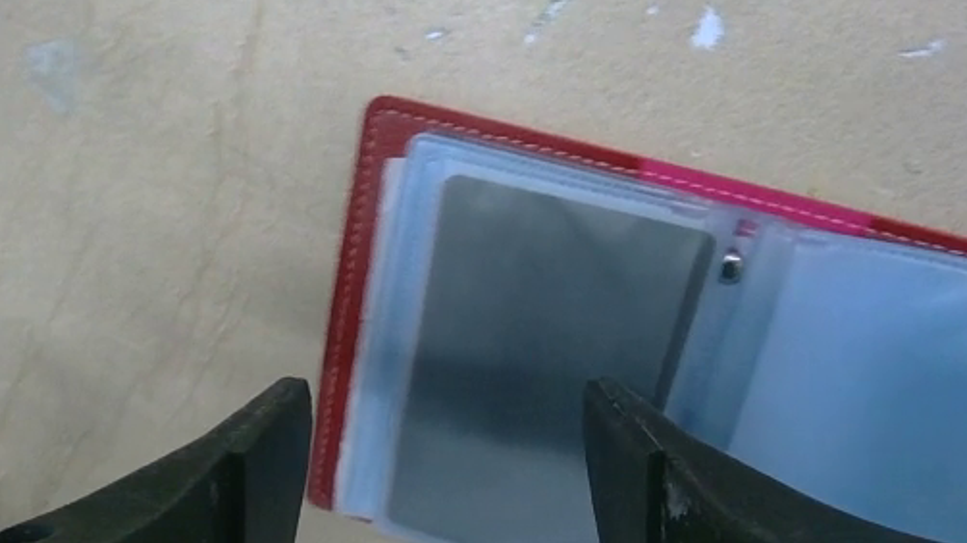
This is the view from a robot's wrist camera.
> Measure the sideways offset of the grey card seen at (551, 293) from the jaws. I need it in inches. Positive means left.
-0.8
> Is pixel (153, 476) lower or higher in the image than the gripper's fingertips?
lower
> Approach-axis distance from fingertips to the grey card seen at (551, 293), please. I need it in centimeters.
1.8
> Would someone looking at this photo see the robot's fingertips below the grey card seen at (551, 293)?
yes
